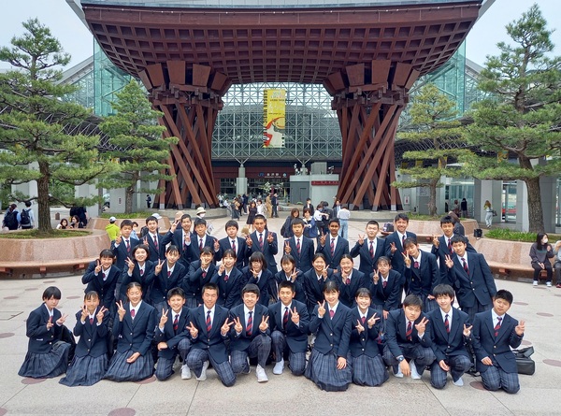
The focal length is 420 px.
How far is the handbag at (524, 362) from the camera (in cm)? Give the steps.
Opposite edges: (529, 346), (529, 375)
True size ≈ 34.5 cm
Apparent size = 375 − 346 = 29 px
Depth = focal length × true size / apparent size = 420 × 34.5 / 29 = 499.7 cm
